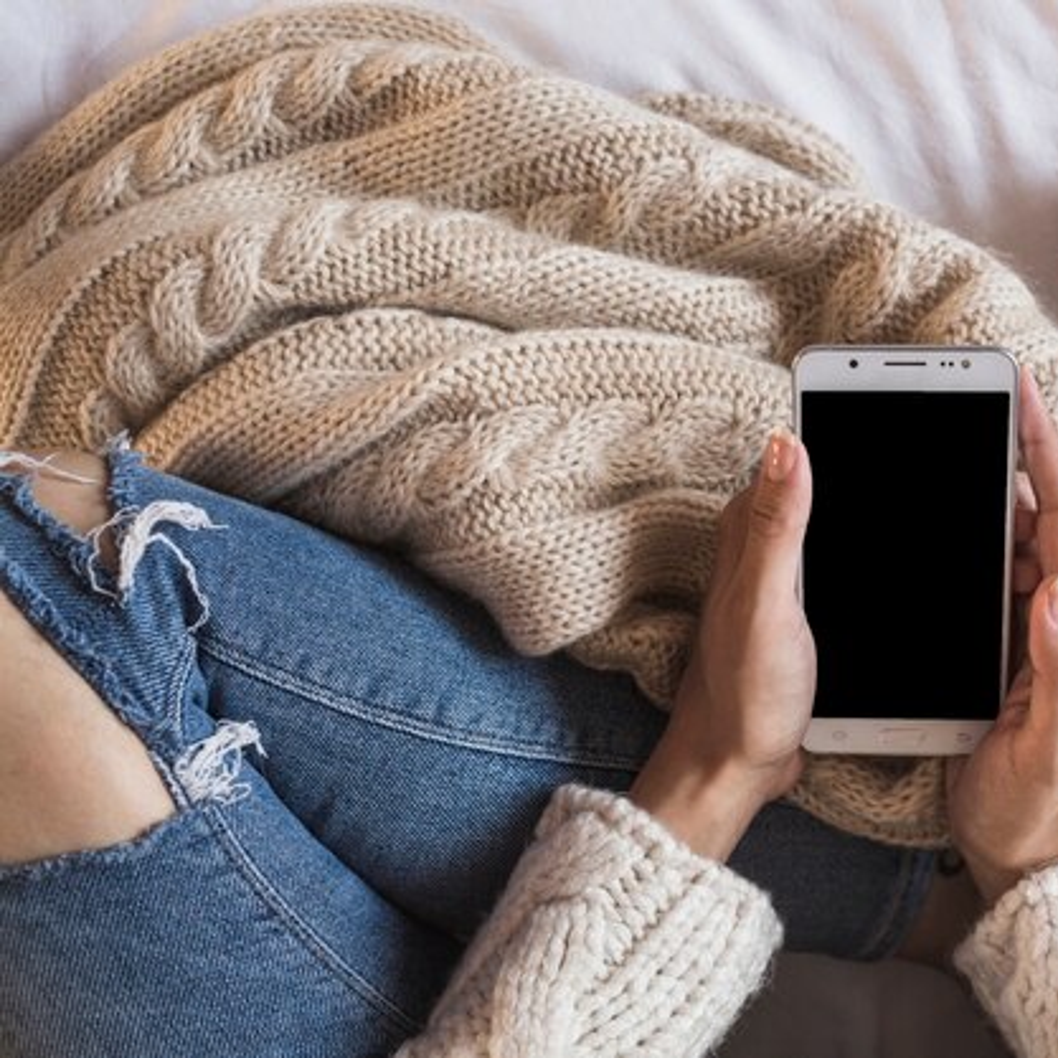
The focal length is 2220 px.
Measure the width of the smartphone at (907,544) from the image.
approximately 0.070 metres
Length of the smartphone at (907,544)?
approximately 0.140 metres
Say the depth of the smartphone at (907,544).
approximately 0.768 metres
